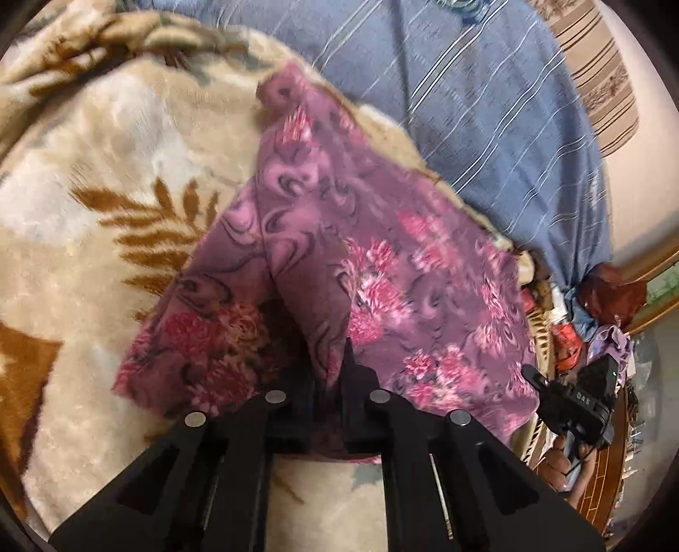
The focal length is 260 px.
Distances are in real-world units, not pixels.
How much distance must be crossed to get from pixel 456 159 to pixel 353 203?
0.295 m

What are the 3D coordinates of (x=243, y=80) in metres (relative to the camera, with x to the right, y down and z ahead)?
(-0.074, -0.173, 0.173)

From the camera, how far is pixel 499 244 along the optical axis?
1.370ft

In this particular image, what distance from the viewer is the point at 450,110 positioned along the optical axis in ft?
0.949

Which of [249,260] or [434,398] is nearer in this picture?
[249,260]

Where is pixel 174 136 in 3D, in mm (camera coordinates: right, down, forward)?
(-89, -81, 116)

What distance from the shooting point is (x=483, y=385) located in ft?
0.550

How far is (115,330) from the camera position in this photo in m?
0.078

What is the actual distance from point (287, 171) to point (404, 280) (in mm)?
94

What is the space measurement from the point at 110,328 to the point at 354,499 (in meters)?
0.149

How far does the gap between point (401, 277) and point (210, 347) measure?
11.4cm

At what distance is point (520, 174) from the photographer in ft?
1.161

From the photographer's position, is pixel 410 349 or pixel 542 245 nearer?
pixel 410 349

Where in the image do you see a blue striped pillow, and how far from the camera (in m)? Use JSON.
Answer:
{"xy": [488, 106], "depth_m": 0.282}

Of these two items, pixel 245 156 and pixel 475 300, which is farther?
pixel 475 300

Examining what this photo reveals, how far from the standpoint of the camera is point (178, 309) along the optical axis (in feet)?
0.297

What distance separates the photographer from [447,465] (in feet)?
0.177

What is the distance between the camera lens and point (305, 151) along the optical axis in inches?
5.61
